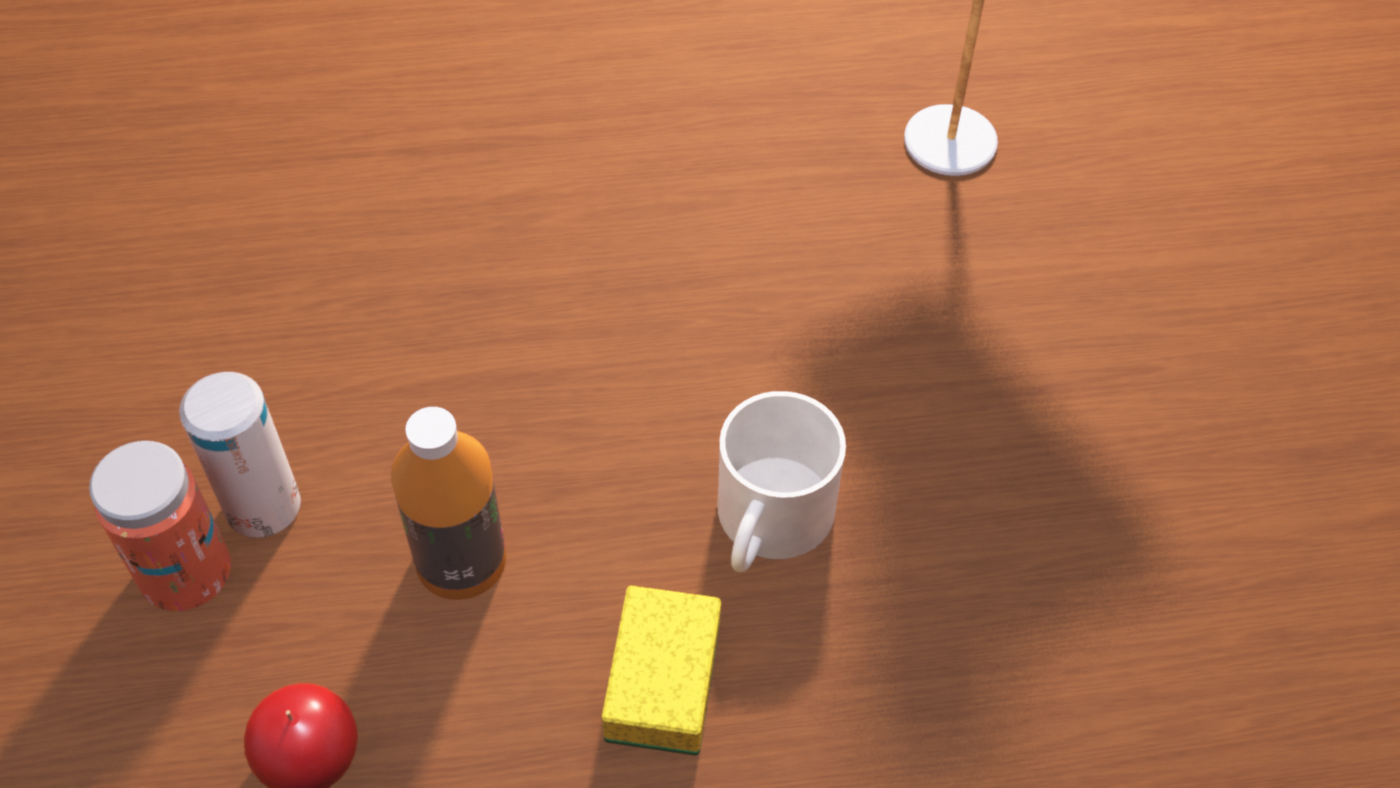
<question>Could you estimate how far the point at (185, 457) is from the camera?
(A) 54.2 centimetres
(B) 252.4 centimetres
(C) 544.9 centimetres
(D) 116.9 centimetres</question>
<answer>D</answer>
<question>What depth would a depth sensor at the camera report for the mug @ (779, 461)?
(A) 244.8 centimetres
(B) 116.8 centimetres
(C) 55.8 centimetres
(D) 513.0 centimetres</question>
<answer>B</answer>
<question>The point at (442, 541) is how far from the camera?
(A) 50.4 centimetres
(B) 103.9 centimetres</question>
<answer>B</answer>
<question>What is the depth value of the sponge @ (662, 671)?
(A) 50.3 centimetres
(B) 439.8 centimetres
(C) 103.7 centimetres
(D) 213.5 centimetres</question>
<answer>C</answer>
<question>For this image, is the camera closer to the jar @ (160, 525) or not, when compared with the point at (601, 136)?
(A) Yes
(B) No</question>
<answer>A</answer>
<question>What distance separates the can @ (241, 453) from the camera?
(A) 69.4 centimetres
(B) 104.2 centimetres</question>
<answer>B</answer>
